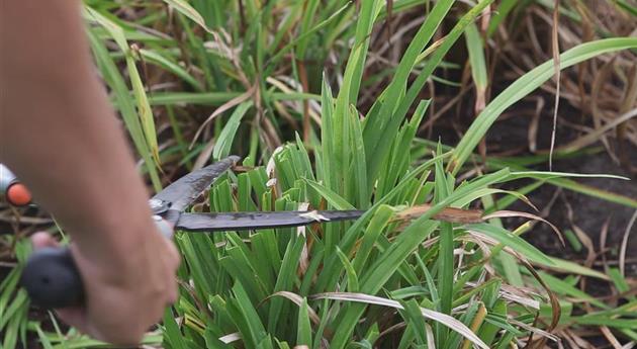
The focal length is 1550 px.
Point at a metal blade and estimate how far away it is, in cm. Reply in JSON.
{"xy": [260, 221], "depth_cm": 153.0}
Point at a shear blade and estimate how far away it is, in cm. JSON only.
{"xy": [193, 184], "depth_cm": 165.0}
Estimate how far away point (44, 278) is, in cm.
119.1
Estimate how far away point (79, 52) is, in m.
1.078
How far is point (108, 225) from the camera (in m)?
1.130
